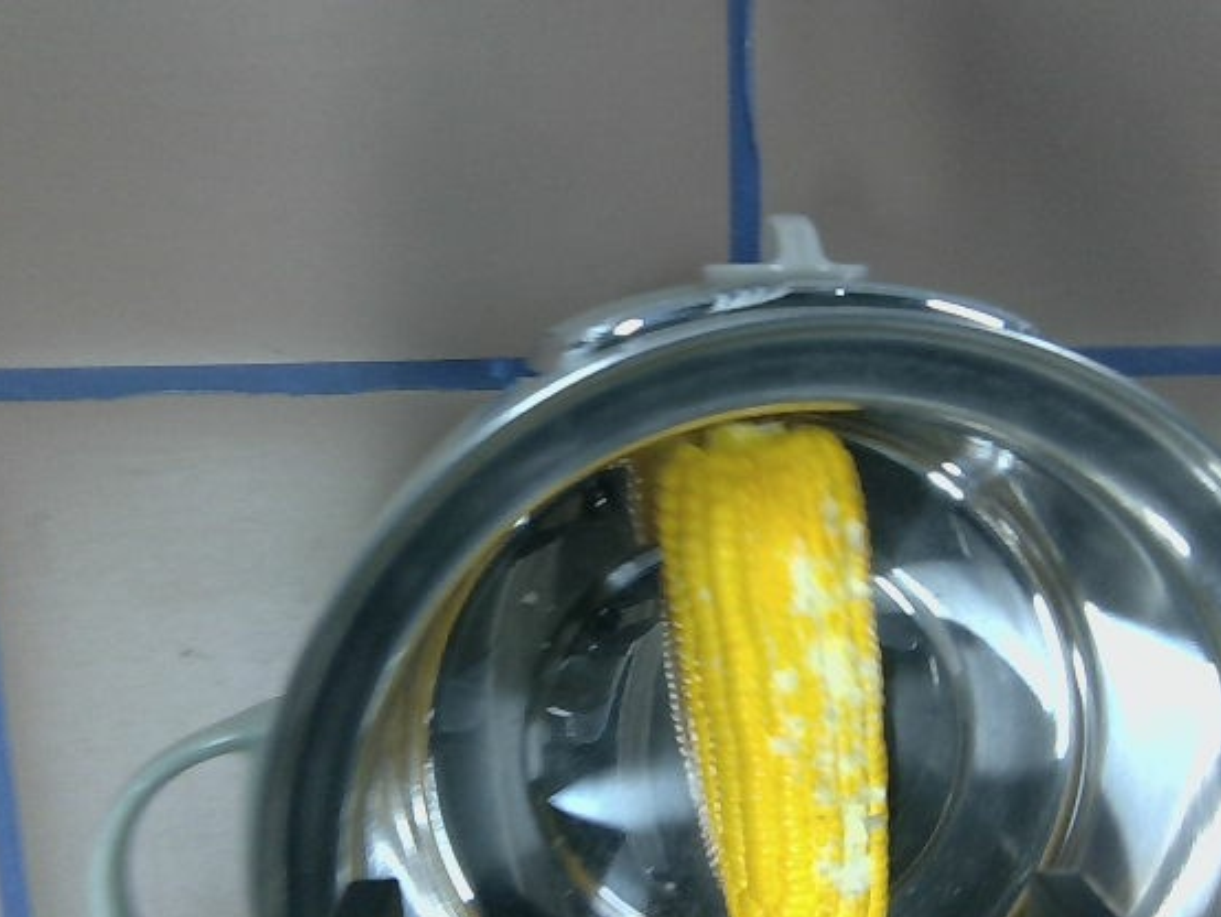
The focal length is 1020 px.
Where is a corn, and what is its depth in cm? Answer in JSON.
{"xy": [757, 501], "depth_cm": 25.0}
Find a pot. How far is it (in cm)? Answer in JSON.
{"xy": [521, 770], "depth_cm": 30.5}
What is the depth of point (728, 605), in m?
0.255
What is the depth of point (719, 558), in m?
0.253
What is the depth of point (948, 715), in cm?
30.8
